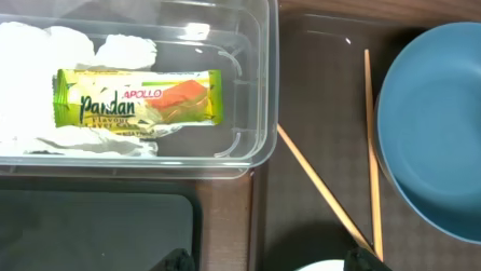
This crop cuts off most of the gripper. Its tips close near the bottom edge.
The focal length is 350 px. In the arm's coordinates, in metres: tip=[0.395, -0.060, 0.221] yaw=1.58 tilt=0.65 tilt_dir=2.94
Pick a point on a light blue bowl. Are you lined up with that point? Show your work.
Light blue bowl: pixel (478, 127)
Spot straight below the gripper: (225, 224)
Error right in the image ~ 0.257 m
Error up in the image ~ 0.097 m
Image right, in the arm's axes = (cos(yaw), sin(yaw)) = (cos(1.58), sin(1.58)) = (-0.009, 1.000)
Image up, in the arm's axes = (-sin(yaw), cos(yaw)) = (-1.000, -0.009)
Move = error right * image right + error up * image up = 0.257 * (-0.009, 1.000) + 0.097 * (-1.000, -0.009) = (-0.099, 0.256) m
Target = tip + move = (0.395, -0.060) + (-0.099, 0.256) = (0.296, 0.196) m
Distance to move = sqrt((-0.099)**2 + 0.256**2) = 0.274 m
Lined up (within 0.02 m)? 0.274 >= 0.02, so no
